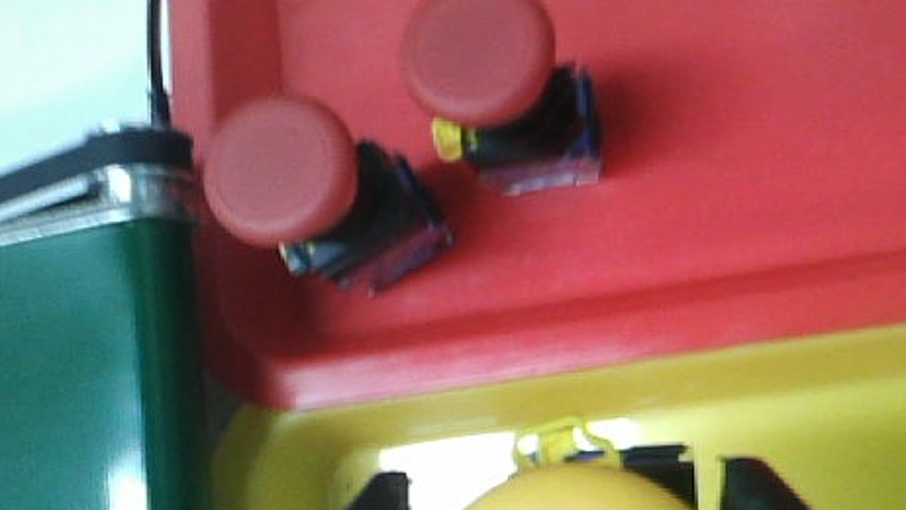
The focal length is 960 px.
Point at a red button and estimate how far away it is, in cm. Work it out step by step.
Position in the image: (281, 167)
Edge pixels: (205, 185), (353, 155)
Size in pixels = √((353 − 205)² + (185 − 155)²) = 151 px
Real size ≈ 3.6 cm
Depth = focal length × real size ÷ size in pixels = 960 × 3.6 ÷ 151 = 22.9 cm
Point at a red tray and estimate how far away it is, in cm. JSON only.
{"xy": [891, 59], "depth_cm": 28.6}
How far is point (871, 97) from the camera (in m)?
0.284
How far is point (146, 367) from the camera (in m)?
0.237
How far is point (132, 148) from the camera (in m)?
0.247
